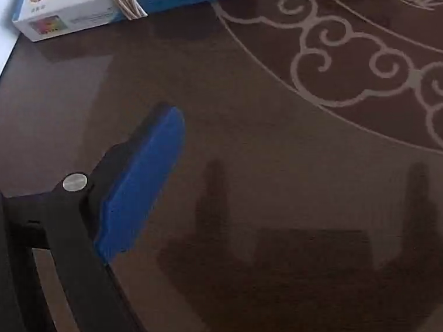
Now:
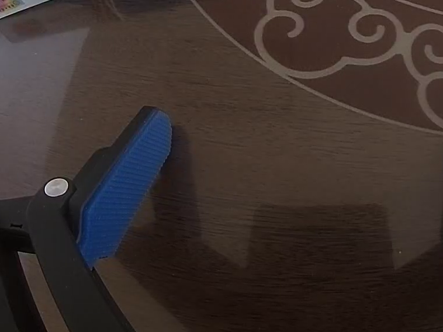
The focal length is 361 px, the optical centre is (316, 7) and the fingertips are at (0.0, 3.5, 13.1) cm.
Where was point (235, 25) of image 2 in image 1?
[272, 59]
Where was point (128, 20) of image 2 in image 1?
[170, 49]
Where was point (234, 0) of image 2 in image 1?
[270, 37]
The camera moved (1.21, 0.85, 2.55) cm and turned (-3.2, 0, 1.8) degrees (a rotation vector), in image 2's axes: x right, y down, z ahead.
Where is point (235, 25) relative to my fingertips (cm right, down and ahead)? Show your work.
In image 1: (272, 59)
Lens distortion: small
Corrected for the turn = (272, 59) rotated by (3.2, 0, -1.8) degrees = (274, 40)
Disparity in x = 274 - 235 = 39 px
Pixels from centre = 274 - 316 = -42 px
Depth = (focal length · move right - pixels from centre · move ahead) / disparity = (361 · 1.21 - (-42) · 2.55) / 39 = (436.81 - (-107.1)) / 39 = 543.91 / 39 = 13.9 cm
Right of the camera = (x - centre x) · depth / focal length = (235 - 316) · 13.9 / 361 = -3.1 cm
Down from the camera = (y - centre y) · depth / focal length = (25 - 7) · 13.9 / 361 = 0.7 cm
From the fingertips = (right, down, depth) - fingertips = (-3.1, 0.7, 13.9) - (0.0, 3.5, 13.1) = (-3.1, -2.8, 0.8) cm
Would closing now pinch that exact spot? no
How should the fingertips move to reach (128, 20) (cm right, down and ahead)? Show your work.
In image 1: (170, 49)
Lens distortion: too large to triangulate
Depth ≈ 14.1 cm
Right of the camera ≈ -8.1 cm
Down from the camera ≈ 0.6 cm
From the fingertips = (right, down, depth) - fingertips = (-8.1, 0.6, 14.1) - (0.0, 3.5, 13.1) = (-8.1, -2.9, 1.0) cm
Would closing now pinch that exact spot? no
